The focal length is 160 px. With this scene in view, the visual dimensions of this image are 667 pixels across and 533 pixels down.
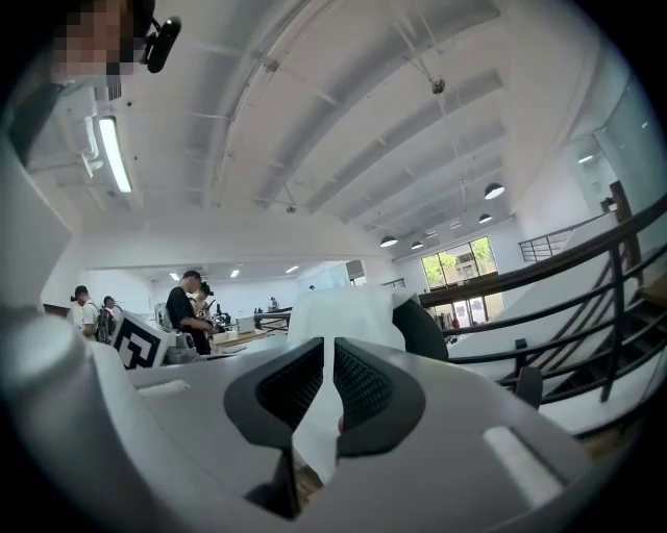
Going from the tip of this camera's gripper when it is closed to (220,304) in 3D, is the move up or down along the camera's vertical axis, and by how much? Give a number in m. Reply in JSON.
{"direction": "down", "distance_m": 1.596}

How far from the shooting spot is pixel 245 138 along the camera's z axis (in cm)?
194.3

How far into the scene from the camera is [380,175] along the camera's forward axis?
372.8 cm

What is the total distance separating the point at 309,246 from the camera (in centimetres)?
456.5

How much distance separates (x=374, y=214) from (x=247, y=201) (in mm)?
4120

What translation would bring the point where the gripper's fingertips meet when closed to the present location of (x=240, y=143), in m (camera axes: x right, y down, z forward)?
(-1.459, -1.974, 1.867)

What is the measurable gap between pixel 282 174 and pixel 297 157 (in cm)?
51.8

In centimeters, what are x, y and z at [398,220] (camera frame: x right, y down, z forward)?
(259.7, -160.7, 567.8)

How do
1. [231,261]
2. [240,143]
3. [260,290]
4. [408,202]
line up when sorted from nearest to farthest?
[240,143] < [231,261] < [408,202] < [260,290]

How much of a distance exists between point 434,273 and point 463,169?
4.274 meters

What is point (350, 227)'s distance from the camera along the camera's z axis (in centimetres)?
584.0

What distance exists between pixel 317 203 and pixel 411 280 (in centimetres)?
528.0

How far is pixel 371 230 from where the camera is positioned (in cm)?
656.4

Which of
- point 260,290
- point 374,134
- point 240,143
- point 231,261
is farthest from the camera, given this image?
point 260,290

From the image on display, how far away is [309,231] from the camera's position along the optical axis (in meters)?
4.655

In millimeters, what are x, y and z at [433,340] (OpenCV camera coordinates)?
(120, 93, 155)

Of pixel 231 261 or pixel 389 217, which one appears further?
pixel 389 217

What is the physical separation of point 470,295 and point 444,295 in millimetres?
142

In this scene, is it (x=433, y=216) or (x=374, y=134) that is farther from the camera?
(x=433, y=216)

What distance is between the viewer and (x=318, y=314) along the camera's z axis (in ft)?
0.692

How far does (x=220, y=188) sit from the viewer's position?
2.575 metres

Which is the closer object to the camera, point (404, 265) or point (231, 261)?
point (231, 261)

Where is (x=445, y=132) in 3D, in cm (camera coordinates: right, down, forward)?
(248.1, -280.6, 237.4)

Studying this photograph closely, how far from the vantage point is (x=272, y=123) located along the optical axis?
73.94 inches

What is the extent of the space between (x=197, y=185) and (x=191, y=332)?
2.756 metres

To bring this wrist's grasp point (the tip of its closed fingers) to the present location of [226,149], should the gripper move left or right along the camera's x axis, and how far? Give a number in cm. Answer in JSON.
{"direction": "left", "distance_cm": 153.0}

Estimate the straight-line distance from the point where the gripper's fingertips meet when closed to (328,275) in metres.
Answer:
6.271
